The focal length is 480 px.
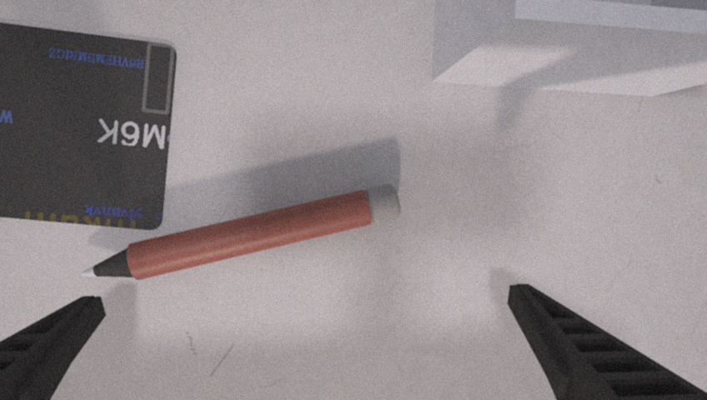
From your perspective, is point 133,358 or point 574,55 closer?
point 574,55

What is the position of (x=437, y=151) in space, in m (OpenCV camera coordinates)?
(0.026, -0.015, 0.147)

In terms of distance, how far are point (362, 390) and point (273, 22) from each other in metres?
0.115

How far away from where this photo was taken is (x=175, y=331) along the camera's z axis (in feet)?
0.463

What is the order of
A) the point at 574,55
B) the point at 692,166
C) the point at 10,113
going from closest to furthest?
the point at 574,55 < the point at 10,113 < the point at 692,166

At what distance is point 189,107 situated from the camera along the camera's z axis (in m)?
0.139

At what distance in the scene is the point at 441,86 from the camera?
0.480 feet

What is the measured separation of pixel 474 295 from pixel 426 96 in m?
0.064

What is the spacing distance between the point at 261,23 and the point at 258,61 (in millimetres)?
11

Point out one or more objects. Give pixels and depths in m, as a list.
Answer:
- pen (251, 234): 0.132 m
- card (83, 127): 0.135 m

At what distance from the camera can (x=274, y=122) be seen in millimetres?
142

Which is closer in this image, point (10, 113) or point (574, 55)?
point (574, 55)

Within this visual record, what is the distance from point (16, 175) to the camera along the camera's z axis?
5.28 inches

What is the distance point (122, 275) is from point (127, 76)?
0.056 metres

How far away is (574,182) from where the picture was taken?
152 millimetres

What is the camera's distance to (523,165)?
150mm

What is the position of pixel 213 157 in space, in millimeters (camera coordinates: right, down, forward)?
(-41, -13, 140)

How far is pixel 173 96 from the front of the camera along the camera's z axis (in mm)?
138
